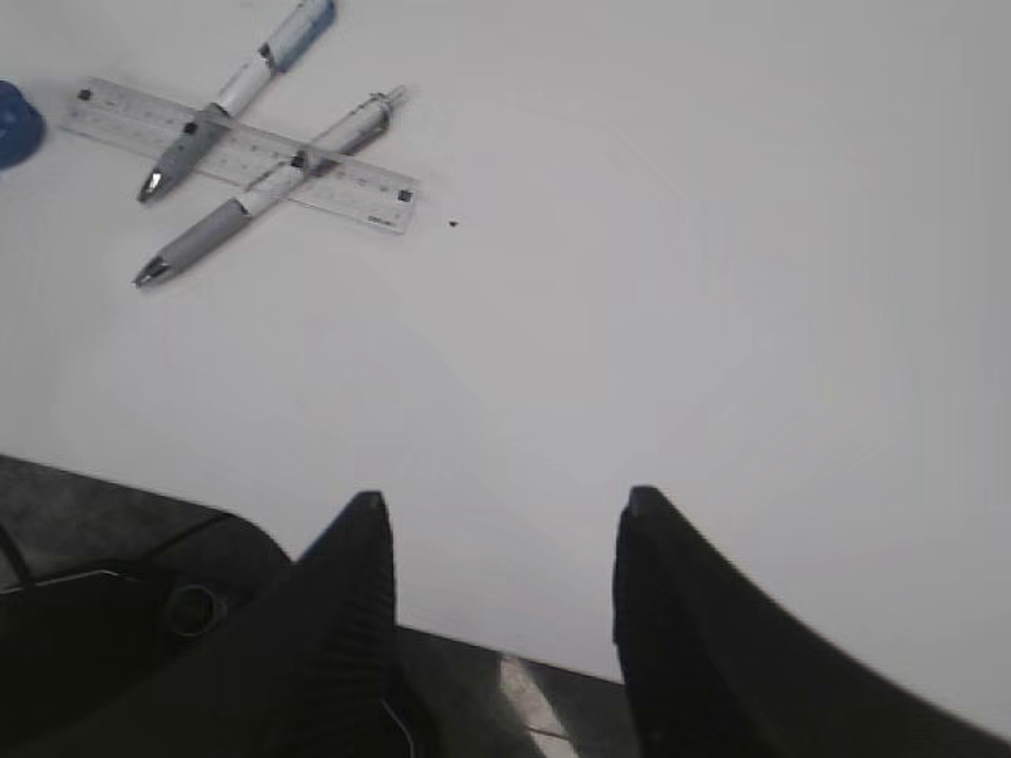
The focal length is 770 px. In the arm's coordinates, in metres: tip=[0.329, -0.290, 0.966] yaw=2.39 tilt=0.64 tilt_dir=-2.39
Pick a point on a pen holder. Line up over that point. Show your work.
Pen holder: pixel (22, 127)
Going straight down, the gripper lands at: (470, 516)
Offset right in the image ≈ -0.195 m
Offset up in the image ≈ 0.171 m
Image right, in the arm's axes = (cos(yaw), sin(yaw)) = (cos(2.39), sin(2.39)) = (-0.731, 0.683)
Image up, in the arm's axes = (-sin(yaw), cos(yaw)) = (-0.683, -0.731)
Move = offset right × image right + offset up × image up = -0.195 × (-0.731, 0.683) + 0.171 × (-0.683, -0.731) = (0.026, -0.258) m
New position = tip + move = (0.329, -0.290) + (0.026, -0.258) = (0.355, -0.548) m
Length of the move = √(0.026² + (-0.258)²) = 0.259 m
Already lined up (within 0.02 m)? 0.259 ≥ 0.02, so no
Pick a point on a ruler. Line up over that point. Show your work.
Ruler: pixel (120, 117)
Going straight down, the gripper lands at: (470, 516)
Offset right in the image ≈ -0.155 m
Offset up in the image ≈ 0.176 m
Image right, in the arm's axes = (cos(yaw), sin(yaw)) = (cos(2.39), sin(2.39)) = (-0.731, 0.683)
Image up, in the arm's axes = (-sin(yaw), cos(yaw)) = (-0.683, -0.731)
Move = offset right × image right + offset up × image up = -0.155 × (-0.731, 0.683) + 0.176 × (-0.683, -0.731) = (-0.007, -0.235) m
New position = tip + move = (0.329, -0.290) + (-0.007, -0.235) = (0.322, -0.525) m
Length of the move = √((-0.007)² + (-0.235)²) = 0.235 m
Already lined up (within 0.02 m)? 0.235 ≥ 0.02, so no
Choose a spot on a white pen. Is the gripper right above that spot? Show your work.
White pen: pixel (367, 122)
Going straight down, the gripper lands at: (470, 516)
Offset right in the image ≈ -0.046 m
Offset up in the image ≈ 0.177 m
Image right, in the arm's axes = (cos(yaw), sin(yaw)) = (cos(2.39), sin(2.39)) = (-0.731, 0.683)
Image up, in the arm's axes = (-sin(yaw), cos(yaw)) = (-0.683, -0.731)
Move = offset right × image right + offset up × image up = -0.046 × (-0.731, 0.683) + 0.177 × (-0.683, -0.731) = (-0.087, -0.161) m
New position = tip + move = (0.329, -0.290) + (-0.087, -0.161) = (0.242, -0.451) m
Length of the move = √((-0.087)² + (-0.161)²) = 0.183 m
Lined up (within 0.02 m)? 0.183 ≥ 0.02, so no
